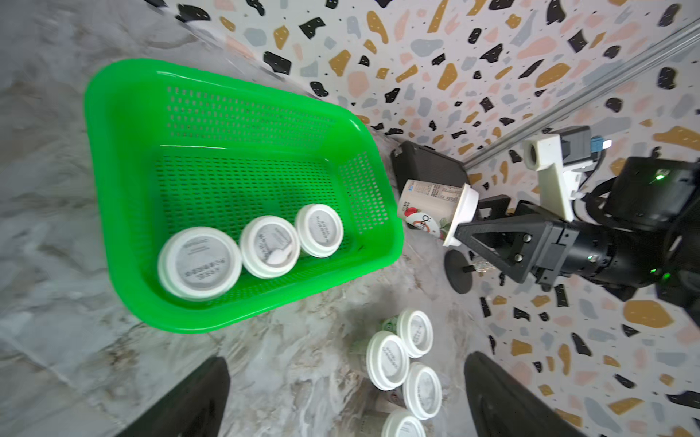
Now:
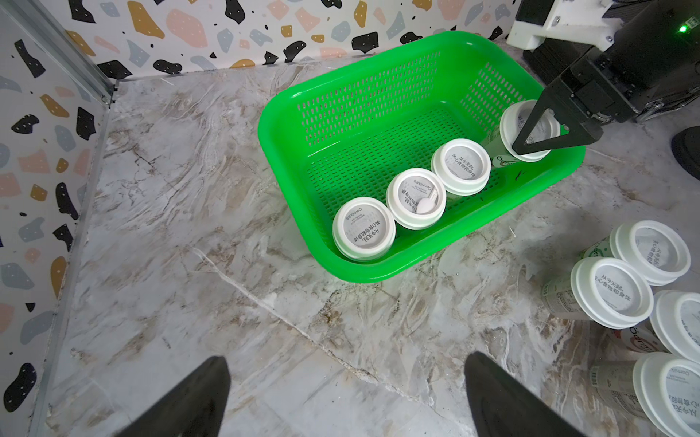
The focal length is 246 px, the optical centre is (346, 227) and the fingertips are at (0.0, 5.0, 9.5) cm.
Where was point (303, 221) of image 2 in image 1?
[115, 230]
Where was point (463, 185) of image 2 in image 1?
[316, 248]
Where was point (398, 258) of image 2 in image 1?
[231, 308]
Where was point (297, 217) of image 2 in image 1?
[107, 222]
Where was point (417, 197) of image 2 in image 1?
[273, 246]
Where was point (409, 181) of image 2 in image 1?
[270, 227]
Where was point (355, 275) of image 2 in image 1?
[168, 320]
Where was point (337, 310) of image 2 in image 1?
[134, 349]
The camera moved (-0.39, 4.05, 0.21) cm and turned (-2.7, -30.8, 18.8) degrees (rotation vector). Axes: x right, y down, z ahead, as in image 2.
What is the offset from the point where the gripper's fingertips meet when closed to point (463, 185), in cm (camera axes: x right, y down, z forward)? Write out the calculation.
Same point in image 1: (316, 248)
Lens distortion: small, but non-square pixels can throw off triangulation
Depth by eye ≈ 29.3 cm
Right of the camera ≈ 14.0 cm
Down from the camera ≈ -4.7 cm
Offset = (right, down, depth) − fingertips = (14.0, -4.7, 29.3) − (0.0, 5.0, 9.5) = (14.0, -9.7, 19.8) cm
Would closing now pinch that exact spot? no
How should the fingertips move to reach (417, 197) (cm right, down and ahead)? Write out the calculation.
Same point in image 1: (273, 246)
Lens distortion: small, but non-square pixels can throw off triangulation
Depth by eye ≈ 29.7 cm
Right of the camera ≈ 8.7 cm
Down from the camera ≈ -3.4 cm
Offset = (right, down, depth) − fingertips = (8.7, -3.4, 29.7) − (0.0, 5.0, 9.5) = (8.7, -8.4, 20.2) cm
Would closing now pinch that exact spot? no
